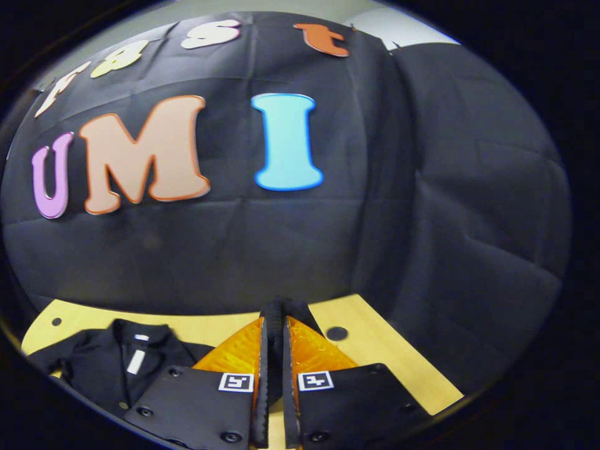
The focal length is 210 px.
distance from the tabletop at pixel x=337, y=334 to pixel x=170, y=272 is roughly 17.8 inches
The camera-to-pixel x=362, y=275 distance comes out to 25.1 inches.
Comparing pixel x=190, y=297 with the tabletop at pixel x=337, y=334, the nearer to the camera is the tabletop at pixel x=337, y=334.
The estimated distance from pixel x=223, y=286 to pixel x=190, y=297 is 4.1 inches.
